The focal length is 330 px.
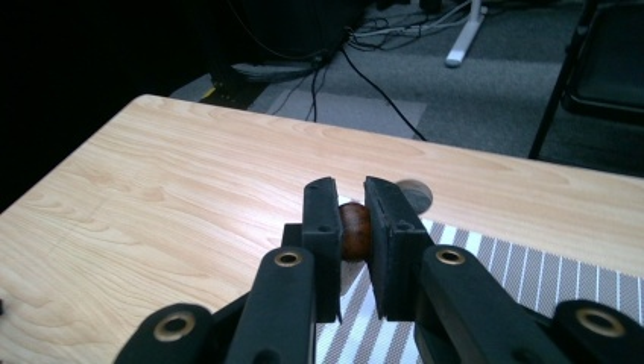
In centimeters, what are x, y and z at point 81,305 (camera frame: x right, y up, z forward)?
(-26.2, -13.5, 35.7)

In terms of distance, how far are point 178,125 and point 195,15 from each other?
1.10 metres

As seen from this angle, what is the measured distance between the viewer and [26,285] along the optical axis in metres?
0.39

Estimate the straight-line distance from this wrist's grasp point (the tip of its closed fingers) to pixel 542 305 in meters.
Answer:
0.24

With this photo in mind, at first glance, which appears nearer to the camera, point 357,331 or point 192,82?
point 357,331

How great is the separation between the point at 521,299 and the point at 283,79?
5.405 feet

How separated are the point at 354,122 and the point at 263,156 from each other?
1.03 m

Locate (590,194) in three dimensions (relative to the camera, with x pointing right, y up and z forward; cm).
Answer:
(25.5, -1.3, 31.1)

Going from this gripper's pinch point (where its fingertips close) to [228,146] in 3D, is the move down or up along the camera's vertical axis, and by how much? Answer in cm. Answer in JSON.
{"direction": "up", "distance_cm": 5.7}

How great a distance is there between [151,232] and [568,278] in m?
0.43

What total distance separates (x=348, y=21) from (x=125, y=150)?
62.89 inches

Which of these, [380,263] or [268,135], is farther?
[268,135]

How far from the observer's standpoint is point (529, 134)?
3.885 ft

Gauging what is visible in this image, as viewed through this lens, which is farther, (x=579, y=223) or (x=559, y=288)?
(x=579, y=223)

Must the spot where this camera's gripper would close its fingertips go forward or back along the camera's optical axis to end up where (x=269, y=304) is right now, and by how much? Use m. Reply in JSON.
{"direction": "back", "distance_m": 0.056}

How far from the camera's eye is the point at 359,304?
0.29 m

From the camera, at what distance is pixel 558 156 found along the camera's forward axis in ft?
3.69

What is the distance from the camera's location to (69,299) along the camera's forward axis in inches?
14.41

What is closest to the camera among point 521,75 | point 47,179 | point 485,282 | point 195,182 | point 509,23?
point 485,282

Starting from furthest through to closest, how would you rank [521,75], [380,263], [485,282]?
[521,75] → [380,263] → [485,282]

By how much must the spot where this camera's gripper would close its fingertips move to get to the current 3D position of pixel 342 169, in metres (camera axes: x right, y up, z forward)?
(0.017, 0.022, 0.286)

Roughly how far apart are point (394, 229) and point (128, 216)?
1.457 ft

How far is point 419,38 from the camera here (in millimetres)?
1720

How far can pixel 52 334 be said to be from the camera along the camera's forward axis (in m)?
0.34

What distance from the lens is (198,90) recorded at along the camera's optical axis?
169.8 cm

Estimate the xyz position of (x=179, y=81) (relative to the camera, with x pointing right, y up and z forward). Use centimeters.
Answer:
(-69.6, 49.6, 162.0)

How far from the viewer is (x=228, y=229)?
1.241 ft
